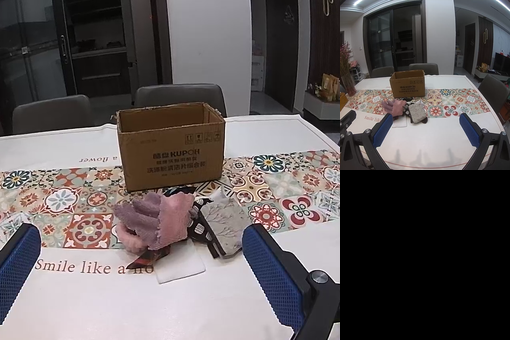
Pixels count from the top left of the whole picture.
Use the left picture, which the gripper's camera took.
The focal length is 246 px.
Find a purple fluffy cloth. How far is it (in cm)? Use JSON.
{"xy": [140, 216], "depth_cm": 38.9}
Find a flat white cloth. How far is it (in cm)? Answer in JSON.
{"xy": [182, 268], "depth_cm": 37.6}
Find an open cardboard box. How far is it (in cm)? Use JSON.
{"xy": [171, 146], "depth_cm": 51.8}
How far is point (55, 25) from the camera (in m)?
1.56
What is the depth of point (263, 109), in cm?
291.8
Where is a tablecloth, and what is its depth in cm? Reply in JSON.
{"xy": [104, 315], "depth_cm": 31.3}
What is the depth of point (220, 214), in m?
0.42
